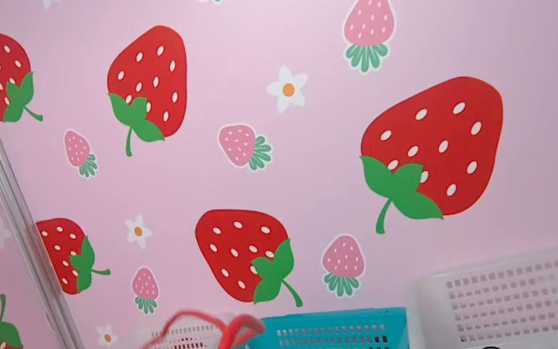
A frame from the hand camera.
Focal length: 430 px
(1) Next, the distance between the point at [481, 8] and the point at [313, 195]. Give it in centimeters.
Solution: 30.8 cm
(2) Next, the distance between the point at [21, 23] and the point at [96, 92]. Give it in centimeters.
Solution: 21.0 cm
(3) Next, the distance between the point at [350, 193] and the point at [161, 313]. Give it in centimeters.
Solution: 44.6 cm
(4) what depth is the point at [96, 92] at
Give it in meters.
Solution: 0.789 m
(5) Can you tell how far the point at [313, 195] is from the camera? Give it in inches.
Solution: 27.6 in
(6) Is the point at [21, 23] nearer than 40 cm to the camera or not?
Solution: no
